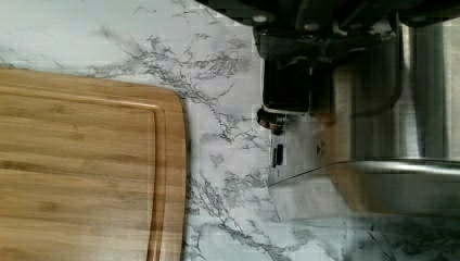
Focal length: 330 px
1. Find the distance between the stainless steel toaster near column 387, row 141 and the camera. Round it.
14 centimeters
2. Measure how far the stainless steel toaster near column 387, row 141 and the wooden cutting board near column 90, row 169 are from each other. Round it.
23 centimeters
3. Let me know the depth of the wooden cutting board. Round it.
28 centimeters
